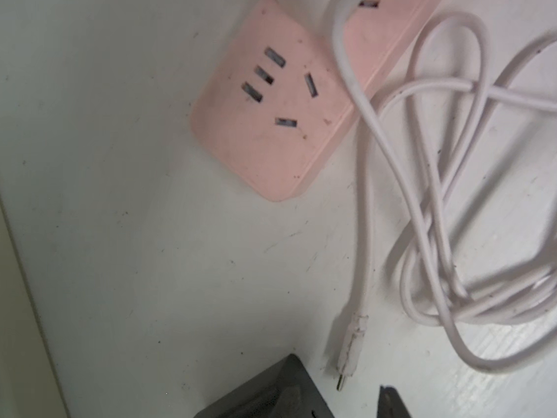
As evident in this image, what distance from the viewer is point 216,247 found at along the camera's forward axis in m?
0.15

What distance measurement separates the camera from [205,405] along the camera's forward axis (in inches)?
6.04

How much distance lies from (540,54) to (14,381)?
24.0 cm

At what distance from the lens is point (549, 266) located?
10.8cm

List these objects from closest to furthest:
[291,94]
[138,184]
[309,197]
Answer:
[291,94], [309,197], [138,184]

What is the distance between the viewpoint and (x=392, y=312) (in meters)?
0.13

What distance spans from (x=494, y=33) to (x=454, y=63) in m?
0.02

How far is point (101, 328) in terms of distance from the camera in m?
0.17

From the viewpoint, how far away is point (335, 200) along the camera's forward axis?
5.23 inches

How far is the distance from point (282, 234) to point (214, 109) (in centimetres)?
5.2

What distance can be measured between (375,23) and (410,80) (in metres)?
0.03

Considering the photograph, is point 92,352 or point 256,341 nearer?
point 256,341

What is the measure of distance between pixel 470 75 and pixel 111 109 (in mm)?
149

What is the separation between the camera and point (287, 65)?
10.8 centimetres

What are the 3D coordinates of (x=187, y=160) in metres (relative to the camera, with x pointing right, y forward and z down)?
(-0.037, 0.151, -0.019)

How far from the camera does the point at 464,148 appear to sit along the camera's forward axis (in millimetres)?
111

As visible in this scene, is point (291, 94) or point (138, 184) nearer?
point (291, 94)

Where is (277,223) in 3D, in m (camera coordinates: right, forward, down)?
(0.000, 0.141, 0.006)

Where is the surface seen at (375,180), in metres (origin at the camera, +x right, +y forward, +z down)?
(0.039, 0.128, -0.011)

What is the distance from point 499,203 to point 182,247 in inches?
5.17

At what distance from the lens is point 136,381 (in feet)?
0.53

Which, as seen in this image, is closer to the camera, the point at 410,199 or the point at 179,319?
the point at 410,199

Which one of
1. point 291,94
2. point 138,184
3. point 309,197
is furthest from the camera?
point 138,184
